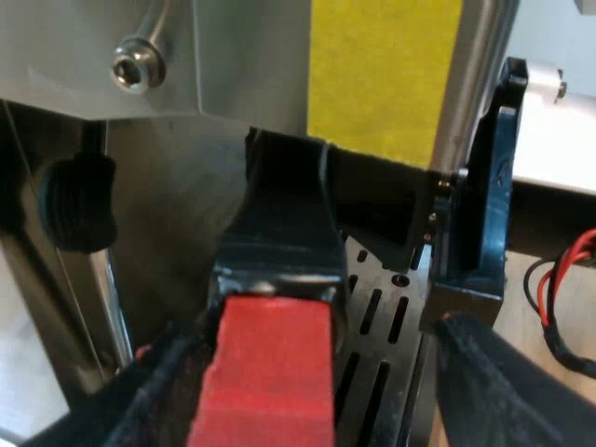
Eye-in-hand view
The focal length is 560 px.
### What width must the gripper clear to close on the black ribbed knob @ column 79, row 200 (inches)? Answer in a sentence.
It's about 0.8 inches across.

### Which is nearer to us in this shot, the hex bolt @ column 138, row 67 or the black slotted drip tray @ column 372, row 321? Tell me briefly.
The hex bolt.

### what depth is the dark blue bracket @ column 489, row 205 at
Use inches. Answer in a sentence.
It's 6.7 inches away.

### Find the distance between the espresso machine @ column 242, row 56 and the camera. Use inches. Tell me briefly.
Approximately 4.4 inches.

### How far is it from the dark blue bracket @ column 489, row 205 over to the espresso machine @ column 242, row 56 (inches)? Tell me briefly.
Estimated: 3.6 inches.

